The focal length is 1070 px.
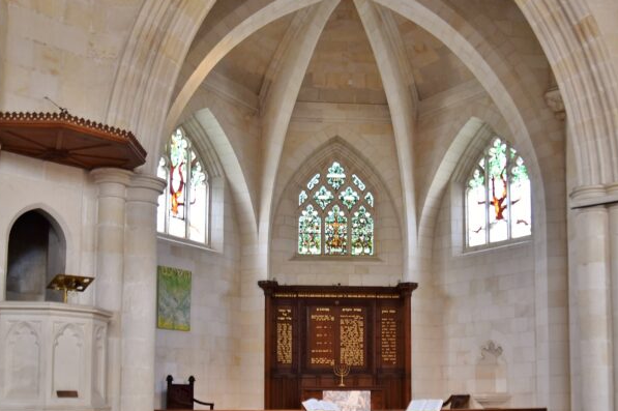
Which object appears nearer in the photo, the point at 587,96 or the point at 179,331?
the point at 587,96

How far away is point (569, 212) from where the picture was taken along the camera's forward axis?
53.9ft

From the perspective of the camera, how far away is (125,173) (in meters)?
12.4

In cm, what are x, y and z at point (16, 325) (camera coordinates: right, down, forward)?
(-288, 118, 1073)

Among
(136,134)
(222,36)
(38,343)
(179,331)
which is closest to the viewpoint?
(38,343)

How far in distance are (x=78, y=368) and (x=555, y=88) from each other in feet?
30.2

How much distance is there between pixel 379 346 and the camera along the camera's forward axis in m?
21.3

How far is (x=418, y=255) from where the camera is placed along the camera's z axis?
2163cm

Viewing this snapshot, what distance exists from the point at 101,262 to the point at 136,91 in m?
2.06

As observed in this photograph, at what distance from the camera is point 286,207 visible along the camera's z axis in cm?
2223

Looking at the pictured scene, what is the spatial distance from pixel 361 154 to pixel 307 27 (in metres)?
3.28

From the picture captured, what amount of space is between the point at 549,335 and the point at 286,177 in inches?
288

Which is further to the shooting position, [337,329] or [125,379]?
[337,329]

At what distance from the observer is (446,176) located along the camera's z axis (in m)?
21.6

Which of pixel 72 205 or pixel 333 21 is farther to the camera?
pixel 333 21

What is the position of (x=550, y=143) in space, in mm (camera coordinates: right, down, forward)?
(3870, -997, 16891)

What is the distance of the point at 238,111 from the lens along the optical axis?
2128cm

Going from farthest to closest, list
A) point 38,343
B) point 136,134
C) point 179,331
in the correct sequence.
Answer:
point 179,331, point 136,134, point 38,343

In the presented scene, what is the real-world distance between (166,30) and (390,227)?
408 inches

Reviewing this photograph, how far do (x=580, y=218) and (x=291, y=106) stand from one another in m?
8.98

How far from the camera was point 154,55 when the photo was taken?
12913mm

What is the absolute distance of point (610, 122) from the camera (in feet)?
42.4

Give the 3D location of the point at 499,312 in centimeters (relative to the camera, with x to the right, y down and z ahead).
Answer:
(359, 201, 1992)
